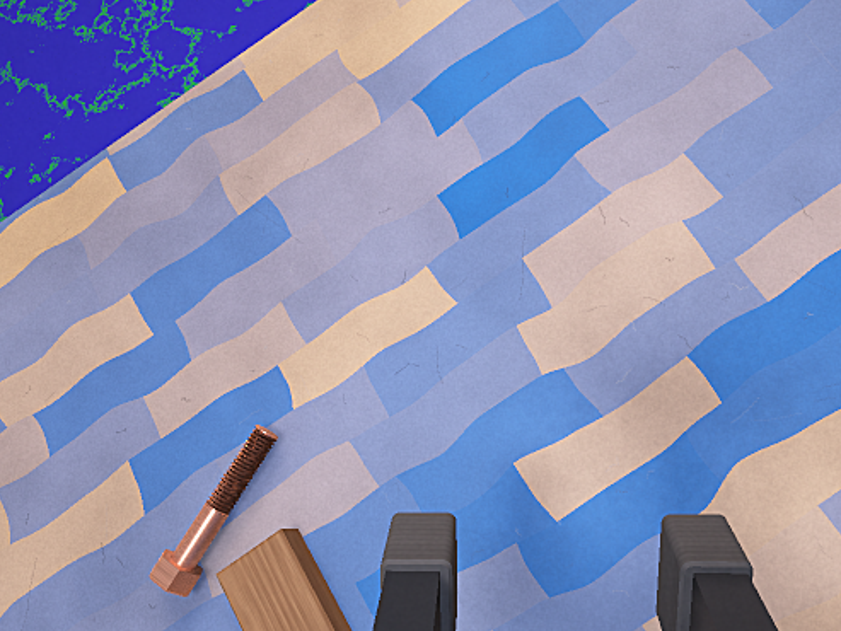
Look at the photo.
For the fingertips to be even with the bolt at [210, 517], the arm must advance 10.3cm.
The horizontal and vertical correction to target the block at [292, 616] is 6.4cm to the left and 6.7cm down.
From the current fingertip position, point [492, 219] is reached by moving 1.0cm to the left, 3.3cm up and 14.2cm forward.
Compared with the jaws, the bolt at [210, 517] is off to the left.
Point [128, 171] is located 23.2cm from the end effector's fingertips.
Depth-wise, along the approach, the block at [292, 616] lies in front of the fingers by 8.3cm.
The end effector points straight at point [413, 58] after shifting 3.7cm to the left and 8.2cm up.
